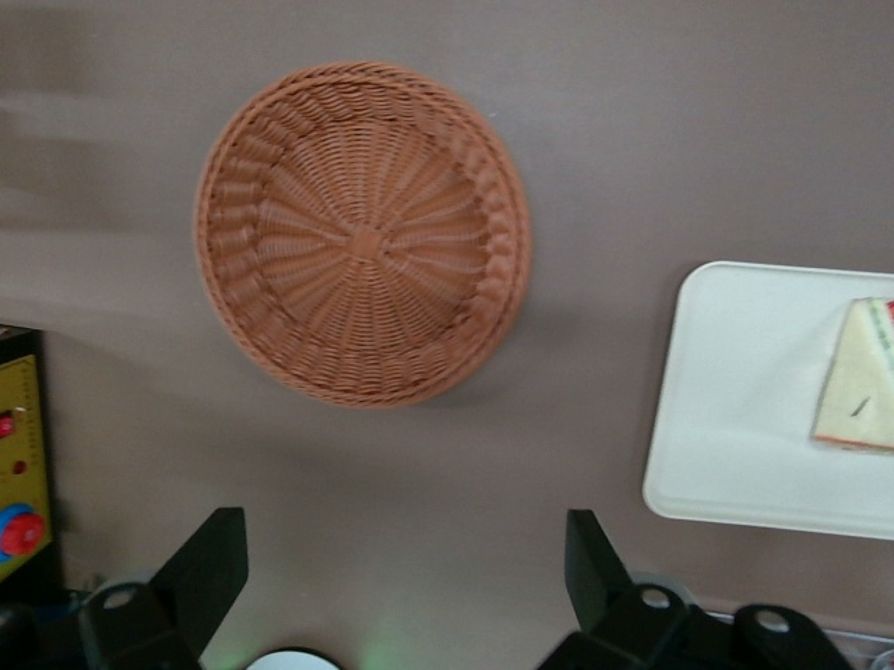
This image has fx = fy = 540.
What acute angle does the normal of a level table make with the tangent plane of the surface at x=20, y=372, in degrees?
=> 3
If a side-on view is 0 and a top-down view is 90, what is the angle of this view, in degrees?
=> 74
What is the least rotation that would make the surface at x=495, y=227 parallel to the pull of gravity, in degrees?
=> 35
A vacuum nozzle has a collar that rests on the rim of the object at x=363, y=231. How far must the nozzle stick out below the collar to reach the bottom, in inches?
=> 1.8
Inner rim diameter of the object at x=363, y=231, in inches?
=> 10.7
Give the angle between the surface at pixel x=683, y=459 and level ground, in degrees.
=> 0
